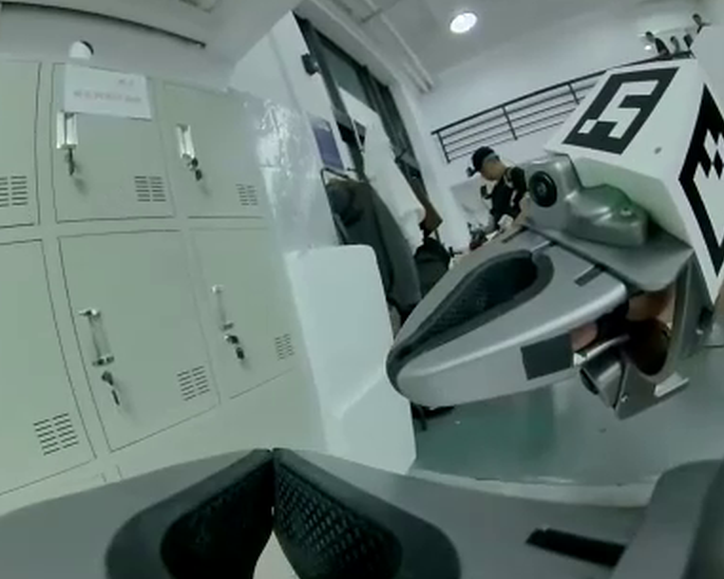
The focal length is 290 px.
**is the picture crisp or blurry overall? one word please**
blurry

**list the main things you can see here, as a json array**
["lockers", "keys", "paper sign", "grippers", "white box with black markers", "person in a cap", "railing", "ceiling light"]

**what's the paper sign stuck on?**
the paper sign is stuck on the front of one of the upper locker doors.

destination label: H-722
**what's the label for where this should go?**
the destination label is H-722.

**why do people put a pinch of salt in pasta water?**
it seasons the pasta while it cooks so it tastes better.

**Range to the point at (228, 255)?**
69.3 cm

